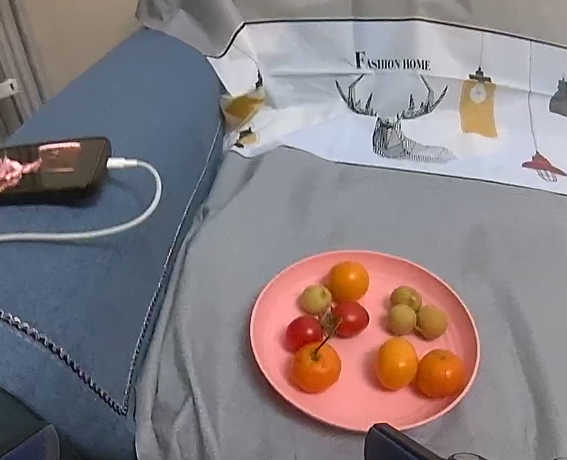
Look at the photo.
Query: distance camera point (111, 426)
Result: 10.9 in
Query: distance camera point (230, 86)
Result: 26.2 in
Query: distance camera point (459, 320)
Result: 15.9 in
Query: distance camera point (114, 327)
Result: 12.4 in
